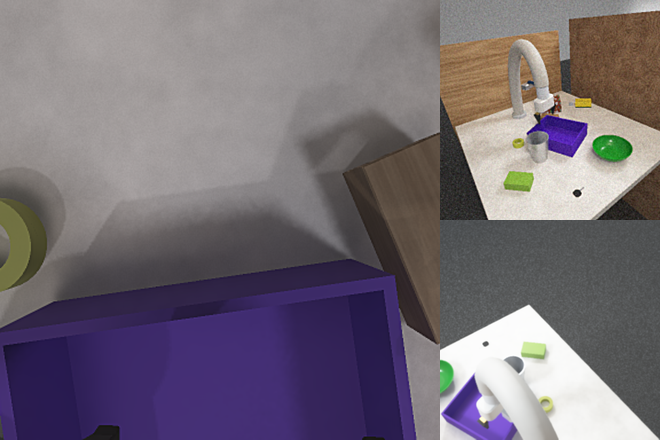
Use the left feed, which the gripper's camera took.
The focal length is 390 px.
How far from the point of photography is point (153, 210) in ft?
0.772

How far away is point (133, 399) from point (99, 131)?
16.1cm

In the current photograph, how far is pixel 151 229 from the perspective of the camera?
23.6 cm

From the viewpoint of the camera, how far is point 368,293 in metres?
0.191

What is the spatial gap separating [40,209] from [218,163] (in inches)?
4.30

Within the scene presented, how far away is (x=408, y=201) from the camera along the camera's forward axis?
7.68 inches

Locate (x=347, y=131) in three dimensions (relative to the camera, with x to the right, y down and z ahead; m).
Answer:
(0.077, -0.053, 0.231)

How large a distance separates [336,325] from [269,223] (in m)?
0.073

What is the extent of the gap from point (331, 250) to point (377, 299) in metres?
0.057

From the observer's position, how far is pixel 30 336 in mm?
174

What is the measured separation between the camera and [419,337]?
9.14 inches

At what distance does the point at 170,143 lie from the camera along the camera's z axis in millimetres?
234

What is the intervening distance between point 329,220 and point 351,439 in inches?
5.22

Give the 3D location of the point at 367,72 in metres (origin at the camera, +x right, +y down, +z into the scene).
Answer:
(0.089, -0.089, 0.230)

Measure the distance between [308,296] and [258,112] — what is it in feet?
0.384

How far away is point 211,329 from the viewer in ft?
0.763

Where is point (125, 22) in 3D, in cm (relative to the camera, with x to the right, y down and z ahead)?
(-5.6, -11.7, 23.4)

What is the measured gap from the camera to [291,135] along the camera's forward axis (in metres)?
0.232
